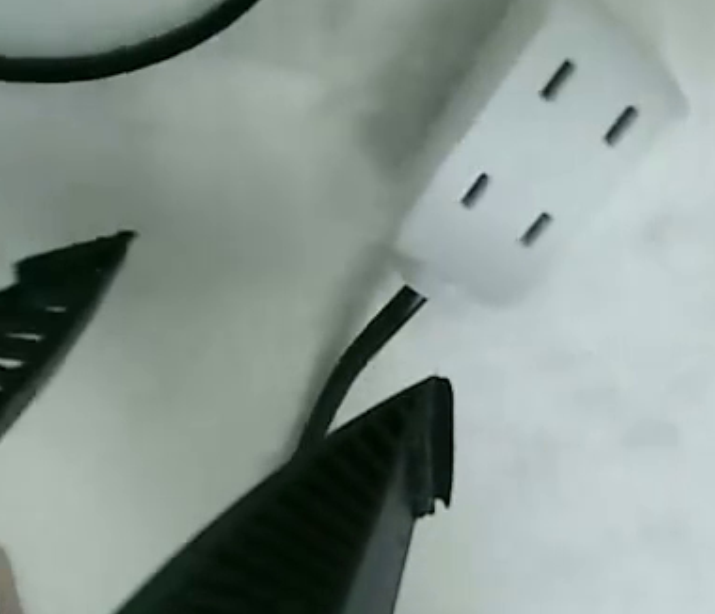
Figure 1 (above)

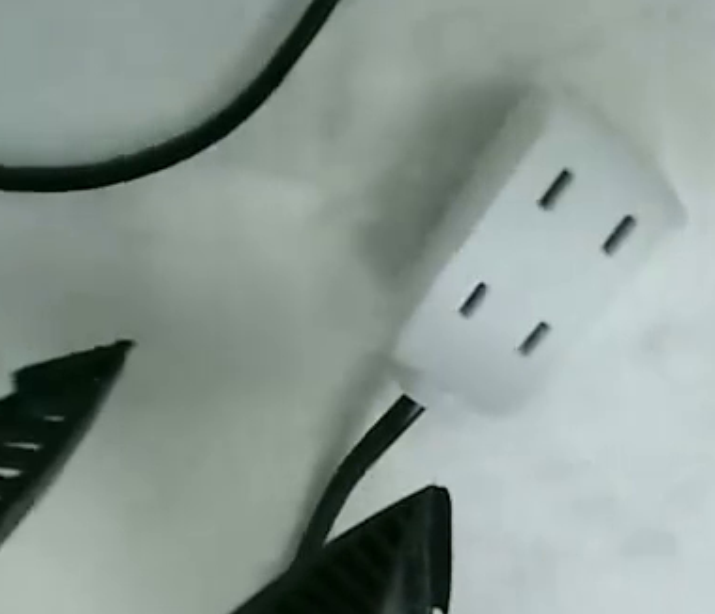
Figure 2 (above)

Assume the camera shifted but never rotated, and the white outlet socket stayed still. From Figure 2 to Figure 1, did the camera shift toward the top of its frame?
no
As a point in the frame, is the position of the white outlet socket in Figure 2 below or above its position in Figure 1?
below
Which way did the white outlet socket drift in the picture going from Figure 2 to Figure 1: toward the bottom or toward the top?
toward the top
